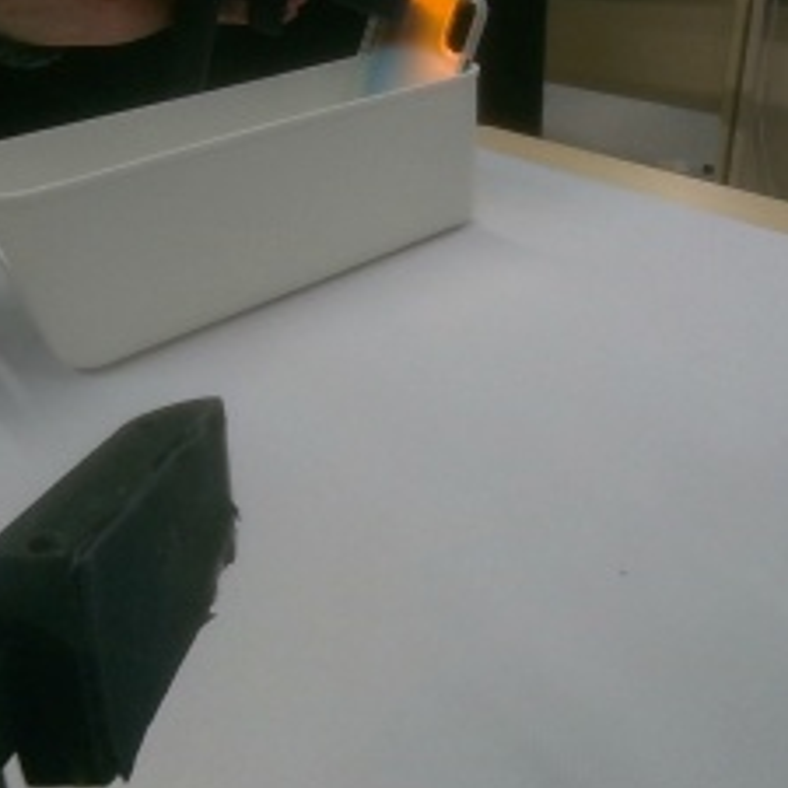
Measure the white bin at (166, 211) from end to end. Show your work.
Physical span ≈ 25.5 cm
Edge pixels: (8, 263), (471, 153)
Span in pixels = √((471 − 8)² + (263 − 153)²) = 476 px
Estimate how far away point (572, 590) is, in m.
0.248
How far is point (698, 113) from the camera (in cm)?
177.5
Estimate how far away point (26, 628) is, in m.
0.063
